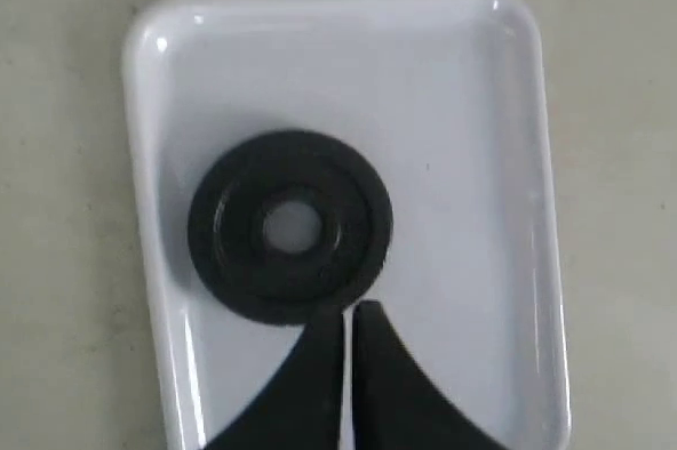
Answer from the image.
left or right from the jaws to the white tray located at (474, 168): Right
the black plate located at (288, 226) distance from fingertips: 5.5 inches
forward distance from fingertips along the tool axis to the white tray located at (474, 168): 6.4 inches
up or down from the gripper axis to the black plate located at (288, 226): Down
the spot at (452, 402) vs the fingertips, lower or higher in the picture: Lower
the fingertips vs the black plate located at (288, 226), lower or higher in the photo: Lower
